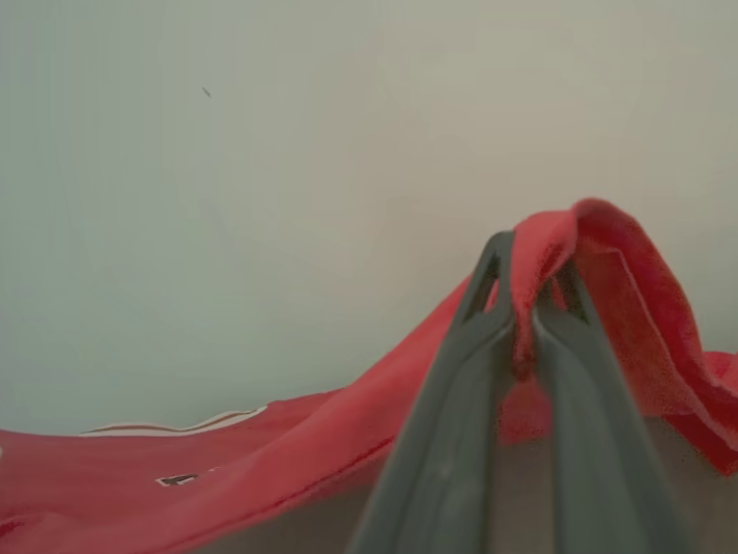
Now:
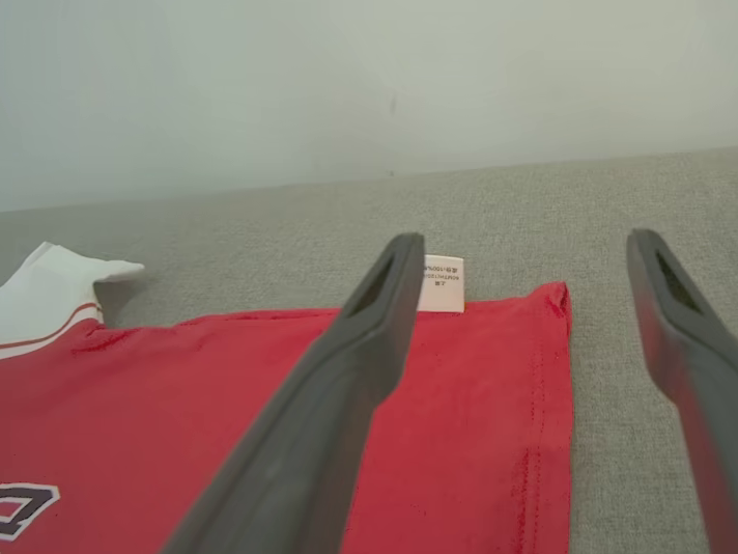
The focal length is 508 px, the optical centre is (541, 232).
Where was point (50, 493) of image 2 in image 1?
out of view
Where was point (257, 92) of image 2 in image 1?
[373, 287]
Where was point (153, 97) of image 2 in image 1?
[273, 304]
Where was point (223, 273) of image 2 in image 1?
out of view
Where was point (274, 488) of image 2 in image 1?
on the gripper
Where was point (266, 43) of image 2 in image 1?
[375, 233]
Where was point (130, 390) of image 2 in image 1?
out of view
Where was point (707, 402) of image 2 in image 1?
on the gripper
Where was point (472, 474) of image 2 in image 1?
out of view
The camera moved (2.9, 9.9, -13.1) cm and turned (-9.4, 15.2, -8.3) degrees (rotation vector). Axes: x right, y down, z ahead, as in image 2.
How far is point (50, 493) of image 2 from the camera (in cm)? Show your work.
Match in image 1: out of view, so can't triangulate
Depth by eye ≈ 21.5 cm
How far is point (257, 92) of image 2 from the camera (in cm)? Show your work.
Match in image 1: (373, 287)
Lens distortion: small
With the camera's turn undone = (373, 287) rotated by (9.4, -15.2, 8.3) degrees = (204, 166)
Parallax in y = 166 − 92 = 74 px
Pixels from centre = 166 − 232 = -66 px
Depth = (focal length × move down − pixels from centre × move ahead) / parallax = (508 × 9.9 − (-66) × (-13.1)) / 74 = (5029.2 − 864.6) / 74 = 4164.6 / 74 = 56.3 cm
